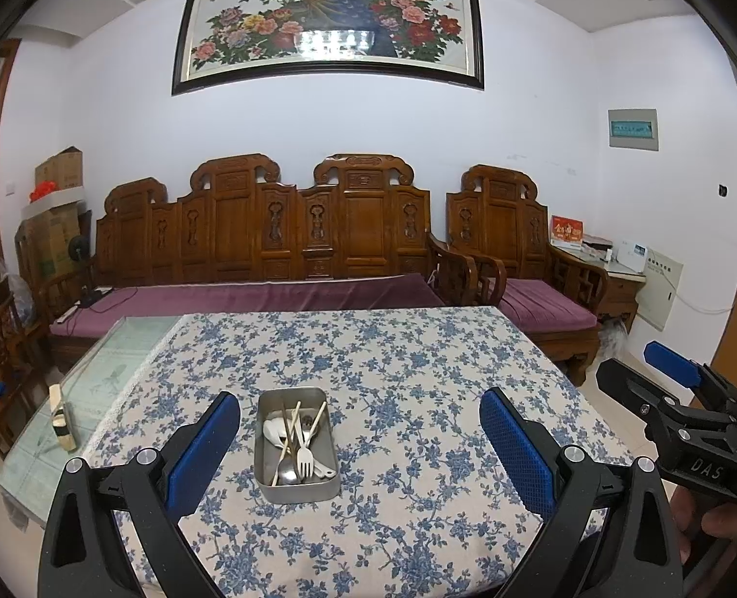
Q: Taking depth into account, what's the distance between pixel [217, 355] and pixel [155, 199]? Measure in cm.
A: A straight line from pixel [217, 355] to pixel [155, 199] would be 132.3 cm long.
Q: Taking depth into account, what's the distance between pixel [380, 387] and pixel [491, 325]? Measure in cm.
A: A straight line from pixel [380, 387] to pixel [491, 325] would be 45.7 cm long.
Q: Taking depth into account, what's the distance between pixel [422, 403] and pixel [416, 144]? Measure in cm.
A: A straight line from pixel [422, 403] to pixel [416, 144] would be 138.6 cm long.
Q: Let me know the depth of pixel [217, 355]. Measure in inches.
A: Pixel [217, 355] lies at roughly 26.8 in from the camera.
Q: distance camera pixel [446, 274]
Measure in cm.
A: The camera is separated from pixel [446, 274] by 129.2 cm.
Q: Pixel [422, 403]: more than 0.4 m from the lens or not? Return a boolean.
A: True
